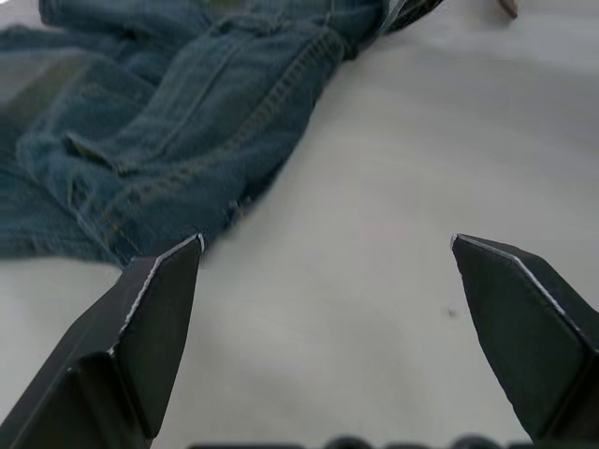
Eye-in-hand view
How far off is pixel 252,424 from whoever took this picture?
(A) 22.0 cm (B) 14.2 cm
B
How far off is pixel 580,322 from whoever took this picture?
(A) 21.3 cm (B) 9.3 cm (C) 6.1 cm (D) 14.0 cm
C
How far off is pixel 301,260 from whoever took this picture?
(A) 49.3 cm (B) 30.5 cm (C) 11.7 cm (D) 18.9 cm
D
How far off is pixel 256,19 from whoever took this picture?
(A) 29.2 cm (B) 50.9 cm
A
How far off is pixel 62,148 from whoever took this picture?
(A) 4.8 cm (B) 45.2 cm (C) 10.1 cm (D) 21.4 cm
D
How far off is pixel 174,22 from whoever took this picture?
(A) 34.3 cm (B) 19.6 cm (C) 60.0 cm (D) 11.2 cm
A
